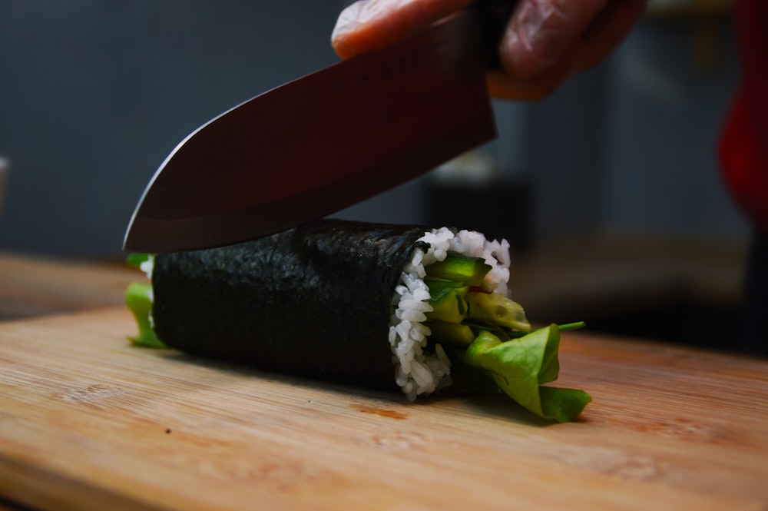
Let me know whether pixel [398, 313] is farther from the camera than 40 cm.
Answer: Yes
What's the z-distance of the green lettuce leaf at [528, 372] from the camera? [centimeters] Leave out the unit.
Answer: 46.8
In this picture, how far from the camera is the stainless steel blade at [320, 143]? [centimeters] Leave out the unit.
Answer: 56.1
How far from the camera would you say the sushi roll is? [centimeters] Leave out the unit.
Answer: 50.9
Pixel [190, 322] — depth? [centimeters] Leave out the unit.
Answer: 56.1
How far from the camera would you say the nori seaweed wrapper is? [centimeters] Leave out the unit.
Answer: 53.0
